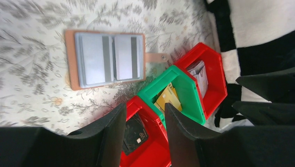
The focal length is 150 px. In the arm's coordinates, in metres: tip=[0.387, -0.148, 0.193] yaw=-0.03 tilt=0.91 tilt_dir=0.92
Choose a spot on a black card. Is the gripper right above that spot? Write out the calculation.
Black card: pixel (136, 134)
Where the gripper would land: (94, 82)
Gap right in the picture ≈ 0.085 m
Gap up in the picture ≈ -0.129 m
Picture right, in the arm's axes = (cos(yaw), sin(yaw)) = (cos(-0.03), sin(-0.03)) = (1.000, -0.030)
Picture up, in the arm's axes = (-sin(yaw), cos(yaw)) = (0.030, 1.000)
Move = gap right * picture right + gap up * picture up = 0.085 * (1.000, -0.030) + (-0.129) * (0.030, 1.000) = (0.081, -0.132) m
Target = tip + move = (0.387, -0.148) + (0.081, -0.132) = (0.468, -0.280) m
Length of the move = sqrt(0.081^2 + (-0.132)^2) = 0.155 m
Lined up (within 0.02 m)? 0.155 >= 0.02, so no
